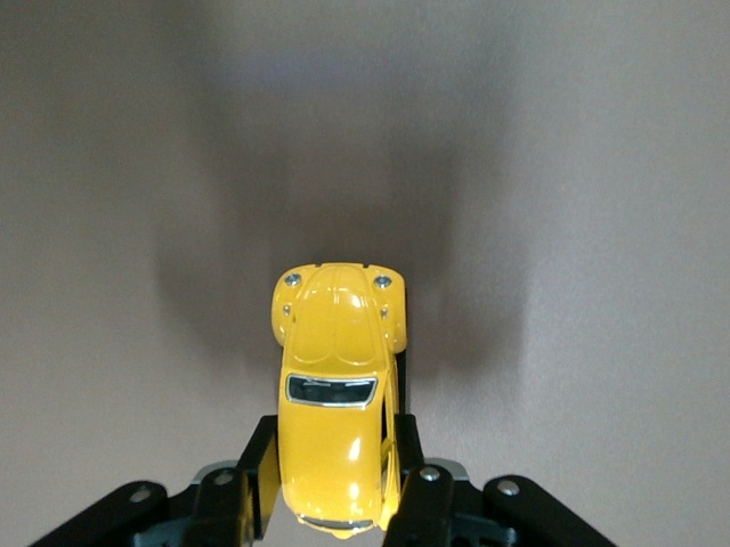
> what is distance of the spot at pixel x=470, y=218 to the camera
Measure in mm. Reply in plain English.
From the viewpoint of this photo, the spot at pixel x=470, y=218 is 152 mm away.
> Can you tell if the spot at pixel x=323, y=448 is closer to the camera than the spot at pixel x=422, y=243?
yes
> what depth is the spot at pixel x=311, y=422 at
Measure in mm. Reply in plain English.
The spot at pixel x=311, y=422 appears at a camera distance of 125 mm.
